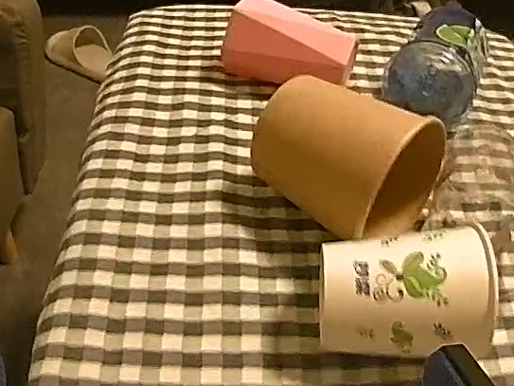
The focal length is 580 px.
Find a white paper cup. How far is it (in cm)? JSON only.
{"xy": [415, 293], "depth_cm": 24.9}
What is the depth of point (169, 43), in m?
0.504
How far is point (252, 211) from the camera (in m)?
0.360
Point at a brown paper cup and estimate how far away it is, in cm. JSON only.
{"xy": [357, 160], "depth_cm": 29.0}
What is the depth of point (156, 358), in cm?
28.3
